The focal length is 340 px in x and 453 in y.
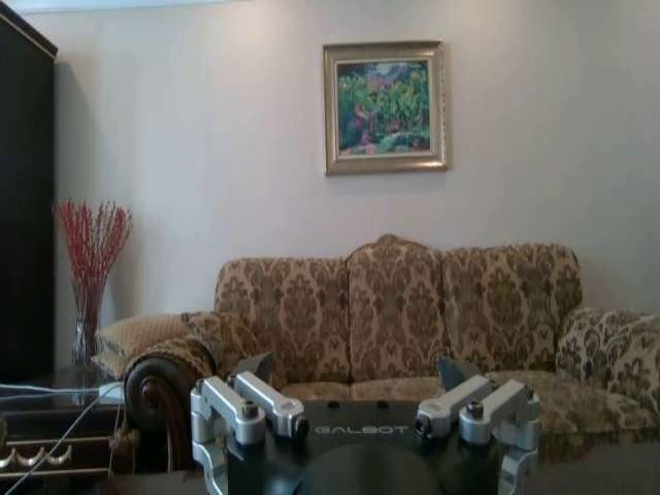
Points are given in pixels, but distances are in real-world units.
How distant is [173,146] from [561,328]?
2.453 m

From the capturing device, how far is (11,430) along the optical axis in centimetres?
125.7

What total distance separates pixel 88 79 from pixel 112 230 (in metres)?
0.829

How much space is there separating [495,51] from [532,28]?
279 millimetres

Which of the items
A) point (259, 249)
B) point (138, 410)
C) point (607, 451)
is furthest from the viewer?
point (259, 249)

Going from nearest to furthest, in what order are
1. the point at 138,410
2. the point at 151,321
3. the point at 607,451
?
1. the point at 607,451
2. the point at 138,410
3. the point at 151,321

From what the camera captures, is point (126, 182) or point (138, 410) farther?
point (126, 182)

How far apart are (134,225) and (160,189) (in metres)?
0.243

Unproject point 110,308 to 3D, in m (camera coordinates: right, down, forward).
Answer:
(-1.443, 0.264, 2.152)

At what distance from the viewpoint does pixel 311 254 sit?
2162 millimetres

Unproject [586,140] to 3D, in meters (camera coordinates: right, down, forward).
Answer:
(1.658, -0.560, 2.181)

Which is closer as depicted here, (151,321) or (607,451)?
(607,451)

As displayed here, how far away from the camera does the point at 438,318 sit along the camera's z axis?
71.34 inches

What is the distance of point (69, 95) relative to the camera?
7.336ft

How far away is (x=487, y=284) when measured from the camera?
1.807 meters

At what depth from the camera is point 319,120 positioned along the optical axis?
2211mm

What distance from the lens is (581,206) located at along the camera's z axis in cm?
215.5

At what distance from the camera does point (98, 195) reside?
2.200 m

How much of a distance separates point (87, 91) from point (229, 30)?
100.7 cm

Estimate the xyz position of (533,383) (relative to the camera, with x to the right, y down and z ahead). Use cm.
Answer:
(83.2, 40.1, 138.4)

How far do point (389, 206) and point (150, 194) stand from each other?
1.574 m

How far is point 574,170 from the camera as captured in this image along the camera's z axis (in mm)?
2171

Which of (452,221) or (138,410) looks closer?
(138,410)
